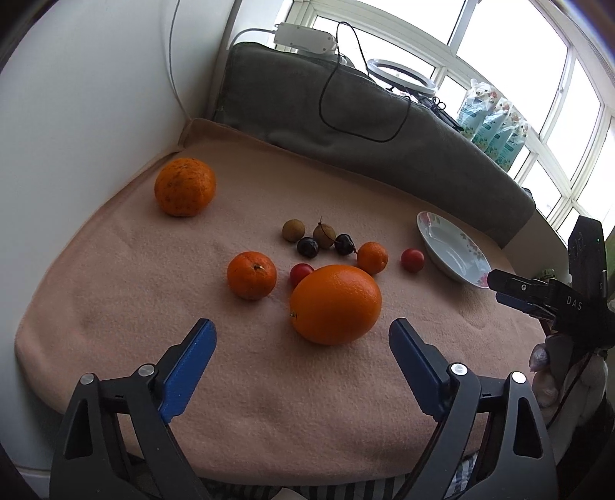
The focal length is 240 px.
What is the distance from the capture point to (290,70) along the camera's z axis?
0.32 m

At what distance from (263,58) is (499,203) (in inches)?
24.12

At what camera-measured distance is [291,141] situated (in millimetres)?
401

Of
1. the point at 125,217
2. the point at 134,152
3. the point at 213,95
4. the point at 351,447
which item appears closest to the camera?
the point at 351,447

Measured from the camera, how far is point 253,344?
0.541ft

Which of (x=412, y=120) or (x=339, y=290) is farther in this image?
(x=412, y=120)

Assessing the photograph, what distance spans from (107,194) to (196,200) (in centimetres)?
12.0

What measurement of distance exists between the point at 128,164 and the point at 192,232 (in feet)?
0.45

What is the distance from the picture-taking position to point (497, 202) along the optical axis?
43.1cm

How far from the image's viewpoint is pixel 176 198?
212mm

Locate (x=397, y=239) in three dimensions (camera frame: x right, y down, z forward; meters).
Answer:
(0.144, -0.025, 0.340)

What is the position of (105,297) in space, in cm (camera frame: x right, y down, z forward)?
(-16.1, 3.4, 14.0)

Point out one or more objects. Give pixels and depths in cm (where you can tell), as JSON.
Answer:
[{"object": "spotty orange", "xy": [185, 187], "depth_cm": 21.1}, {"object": "tiny red fruit", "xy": [301, 271]}]

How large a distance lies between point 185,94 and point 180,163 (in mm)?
170

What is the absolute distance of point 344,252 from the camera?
0.27 meters

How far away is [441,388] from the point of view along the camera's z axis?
6.1 centimetres

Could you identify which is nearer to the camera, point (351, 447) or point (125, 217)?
point (351, 447)

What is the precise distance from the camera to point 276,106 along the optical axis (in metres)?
0.36
